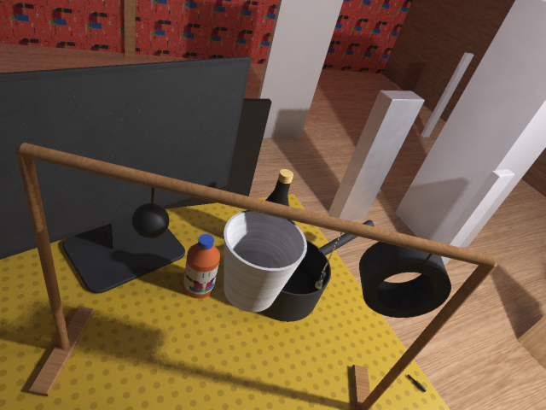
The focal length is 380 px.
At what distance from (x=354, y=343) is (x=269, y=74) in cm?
221.4

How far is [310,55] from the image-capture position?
8.847 feet

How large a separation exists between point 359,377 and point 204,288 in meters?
0.351

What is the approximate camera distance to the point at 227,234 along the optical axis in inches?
16.08

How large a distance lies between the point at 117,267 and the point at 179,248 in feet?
0.459

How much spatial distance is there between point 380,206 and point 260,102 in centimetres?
168.0

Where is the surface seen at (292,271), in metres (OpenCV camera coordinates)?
(0.020, 0.068, 0.395)

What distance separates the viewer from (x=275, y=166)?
2.753 meters

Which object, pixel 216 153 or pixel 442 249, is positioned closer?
pixel 442 249

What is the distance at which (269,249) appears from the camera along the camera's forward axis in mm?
463

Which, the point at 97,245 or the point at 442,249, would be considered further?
the point at 97,245

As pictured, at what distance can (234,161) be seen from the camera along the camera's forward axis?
1341 millimetres

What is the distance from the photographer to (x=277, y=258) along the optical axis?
460mm

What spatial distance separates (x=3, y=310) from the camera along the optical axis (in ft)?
2.269

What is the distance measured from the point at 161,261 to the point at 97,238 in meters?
0.153

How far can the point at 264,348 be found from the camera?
2.463 ft

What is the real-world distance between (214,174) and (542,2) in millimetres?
1771

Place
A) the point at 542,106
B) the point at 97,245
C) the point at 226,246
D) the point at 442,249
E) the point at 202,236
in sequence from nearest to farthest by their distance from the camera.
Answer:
the point at 226,246 → the point at 442,249 → the point at 202,236 → the point at 97,245 → the point at 542,106

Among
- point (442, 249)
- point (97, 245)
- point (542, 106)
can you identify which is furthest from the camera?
point (542, 106)

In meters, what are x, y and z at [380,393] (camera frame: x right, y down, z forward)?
(0.182, 0.317, 0.645)

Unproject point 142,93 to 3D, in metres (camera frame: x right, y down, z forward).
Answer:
(-0.219, -0.188, 0.646)

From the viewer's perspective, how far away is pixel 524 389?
178.2 cm
